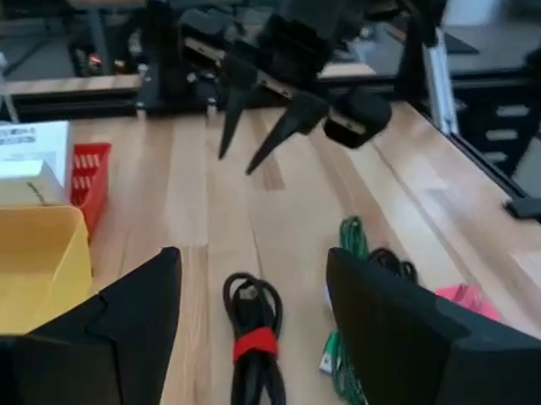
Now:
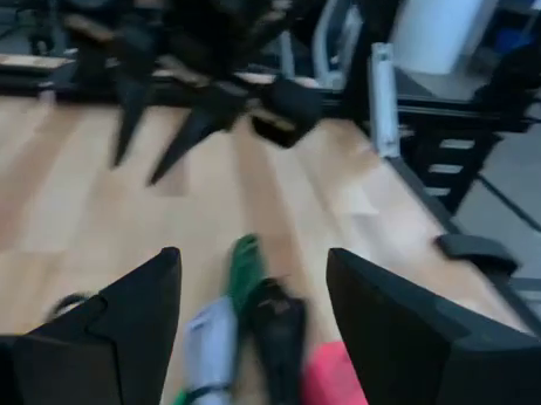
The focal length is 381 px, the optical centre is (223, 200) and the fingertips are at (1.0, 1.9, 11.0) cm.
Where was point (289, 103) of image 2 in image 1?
[365, 111]
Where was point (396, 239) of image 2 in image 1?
[469, 207]
